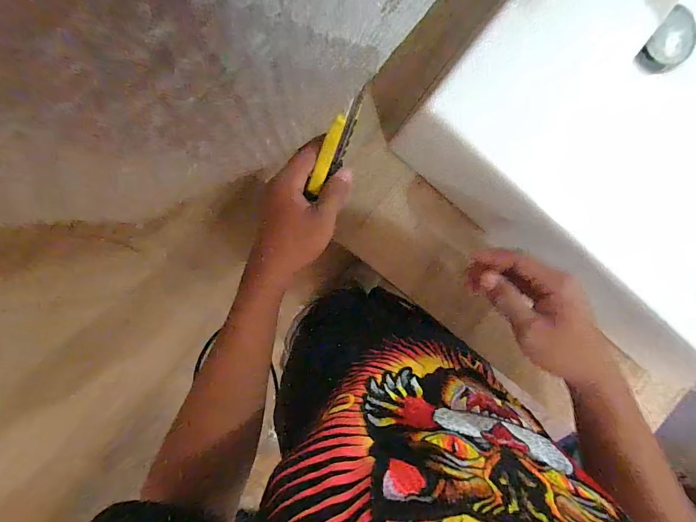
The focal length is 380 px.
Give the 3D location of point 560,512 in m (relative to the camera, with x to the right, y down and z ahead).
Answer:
(0.115, 0.135, 0.193)

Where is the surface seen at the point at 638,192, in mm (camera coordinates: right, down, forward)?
(486, -116, 607)

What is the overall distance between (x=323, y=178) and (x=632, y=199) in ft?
1.915

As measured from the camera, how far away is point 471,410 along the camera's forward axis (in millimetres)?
271

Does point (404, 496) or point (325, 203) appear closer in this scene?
point (404, 496)

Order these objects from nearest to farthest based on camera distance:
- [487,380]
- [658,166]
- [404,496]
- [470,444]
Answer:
[404,496]
[470,444]
[487,380]
[658,166]

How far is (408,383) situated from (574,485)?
0.403ft

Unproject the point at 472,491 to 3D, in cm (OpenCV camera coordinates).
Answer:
(6.8, 12.5, 19.7)

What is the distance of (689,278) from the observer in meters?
0.551

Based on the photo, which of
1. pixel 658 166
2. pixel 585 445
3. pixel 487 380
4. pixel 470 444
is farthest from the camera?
pixel 658 166

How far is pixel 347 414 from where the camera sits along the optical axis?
24.4 cm

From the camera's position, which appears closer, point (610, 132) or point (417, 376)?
point (417, 376)

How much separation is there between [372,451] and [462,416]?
0.083 m

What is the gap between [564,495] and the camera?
0.207 m

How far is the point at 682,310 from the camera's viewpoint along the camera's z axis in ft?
1.868

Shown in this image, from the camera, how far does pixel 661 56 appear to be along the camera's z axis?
0.415 meters

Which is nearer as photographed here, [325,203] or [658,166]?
[325,203]

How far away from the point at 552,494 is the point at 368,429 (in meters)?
0.110

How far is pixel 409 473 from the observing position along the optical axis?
0.651ft

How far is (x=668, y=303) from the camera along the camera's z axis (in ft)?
1.936

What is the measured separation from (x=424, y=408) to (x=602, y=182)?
620 millimetres

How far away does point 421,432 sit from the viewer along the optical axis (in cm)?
23.5

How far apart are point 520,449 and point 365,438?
0.105 metres
